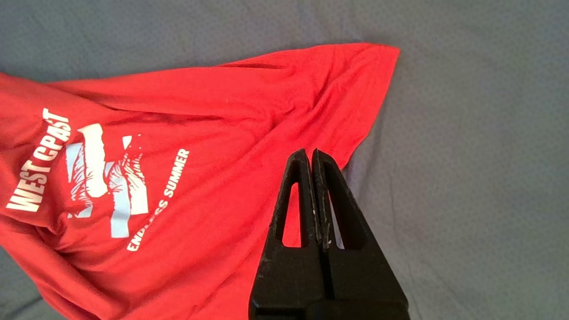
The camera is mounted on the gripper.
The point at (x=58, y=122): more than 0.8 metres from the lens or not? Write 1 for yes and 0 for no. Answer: 0
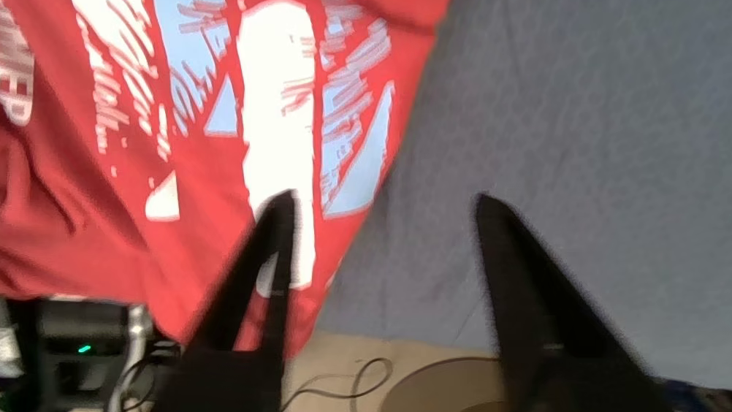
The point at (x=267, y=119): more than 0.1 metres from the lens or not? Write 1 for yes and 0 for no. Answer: 1
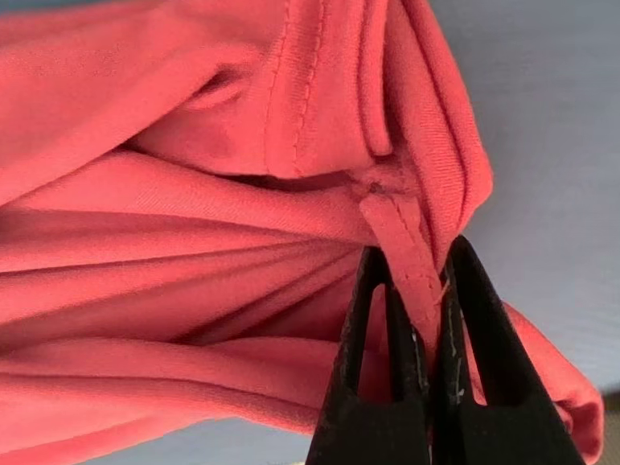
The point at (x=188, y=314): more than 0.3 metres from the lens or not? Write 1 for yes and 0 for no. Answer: 0
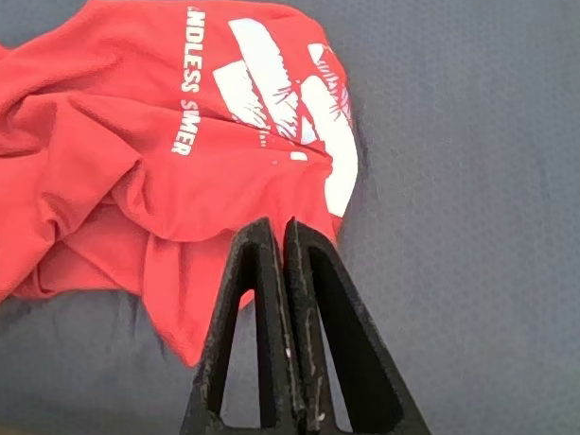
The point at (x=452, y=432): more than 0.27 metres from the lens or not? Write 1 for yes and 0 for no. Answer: 1
